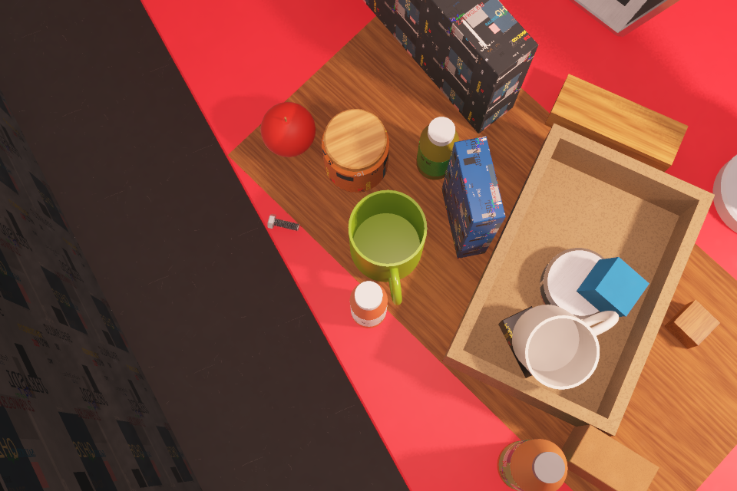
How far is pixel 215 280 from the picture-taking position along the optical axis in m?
1.806

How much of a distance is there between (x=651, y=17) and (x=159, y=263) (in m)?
1.058

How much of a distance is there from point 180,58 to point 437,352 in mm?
491

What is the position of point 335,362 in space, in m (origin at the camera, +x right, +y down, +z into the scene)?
(-0.061, 0.219, 1.772)

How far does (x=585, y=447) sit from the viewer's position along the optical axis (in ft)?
3.316

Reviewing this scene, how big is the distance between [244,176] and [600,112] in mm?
439

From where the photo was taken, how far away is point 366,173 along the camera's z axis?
108.5cm

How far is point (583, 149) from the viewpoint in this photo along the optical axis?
1.096m

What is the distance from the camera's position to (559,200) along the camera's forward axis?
1153 millimetres

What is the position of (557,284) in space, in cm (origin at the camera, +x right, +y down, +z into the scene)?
(21.9, 4.5, 109.5)

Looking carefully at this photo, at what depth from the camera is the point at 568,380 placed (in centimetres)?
101.6

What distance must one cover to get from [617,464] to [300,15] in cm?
66.7

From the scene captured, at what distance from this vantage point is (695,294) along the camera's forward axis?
3.711ft

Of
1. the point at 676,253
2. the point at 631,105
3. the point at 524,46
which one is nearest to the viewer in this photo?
the point at 524,46

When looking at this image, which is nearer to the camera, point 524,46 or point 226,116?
point 524,46

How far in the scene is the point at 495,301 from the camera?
1126 mm

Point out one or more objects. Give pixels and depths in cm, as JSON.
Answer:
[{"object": "jar", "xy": [355, 150], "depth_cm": 107.1}, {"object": "bottle", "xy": [436, 148], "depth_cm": 106.7}]
